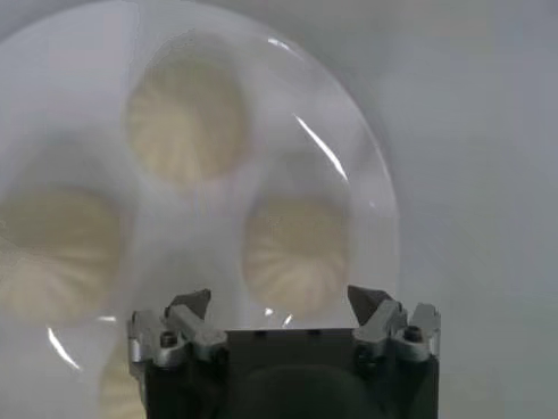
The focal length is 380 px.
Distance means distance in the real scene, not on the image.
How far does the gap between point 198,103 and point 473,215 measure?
0.815 feet

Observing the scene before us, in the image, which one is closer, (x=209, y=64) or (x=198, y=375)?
(x=198, y=375)

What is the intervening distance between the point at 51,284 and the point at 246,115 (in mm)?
164

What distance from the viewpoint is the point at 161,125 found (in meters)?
0.26

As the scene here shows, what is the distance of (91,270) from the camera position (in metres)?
0.22

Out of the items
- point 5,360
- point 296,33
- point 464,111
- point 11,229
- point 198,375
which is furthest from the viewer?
point 464,111

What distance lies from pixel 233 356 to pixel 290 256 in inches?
5.38

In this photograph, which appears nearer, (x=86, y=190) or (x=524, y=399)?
(x=86, y=190)

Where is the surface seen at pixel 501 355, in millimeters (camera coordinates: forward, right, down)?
(329, 197, 129)

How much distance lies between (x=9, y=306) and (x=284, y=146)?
200mm

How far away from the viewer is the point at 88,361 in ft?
0.80

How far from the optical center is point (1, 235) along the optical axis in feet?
0.66

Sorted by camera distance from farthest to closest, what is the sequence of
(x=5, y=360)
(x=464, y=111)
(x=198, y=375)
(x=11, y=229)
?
(x=464, y=111) > (x=5, y=360) > (x=11, y=229) > (x=198, y=375)

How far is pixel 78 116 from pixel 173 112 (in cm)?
6.1

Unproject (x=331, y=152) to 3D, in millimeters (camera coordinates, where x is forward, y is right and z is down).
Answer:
(280, 39, -43)

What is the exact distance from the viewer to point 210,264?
26.8 centimetres

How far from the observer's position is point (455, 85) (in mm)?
329

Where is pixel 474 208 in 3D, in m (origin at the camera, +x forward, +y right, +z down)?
(0.328, 0.170, -0.001)

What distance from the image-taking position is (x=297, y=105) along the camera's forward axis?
0.27 metres

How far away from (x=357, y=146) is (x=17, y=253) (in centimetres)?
22.6

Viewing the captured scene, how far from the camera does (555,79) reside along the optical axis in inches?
13.90

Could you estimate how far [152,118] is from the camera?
0.841 feet

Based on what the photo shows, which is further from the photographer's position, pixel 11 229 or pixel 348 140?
pixel 348 140
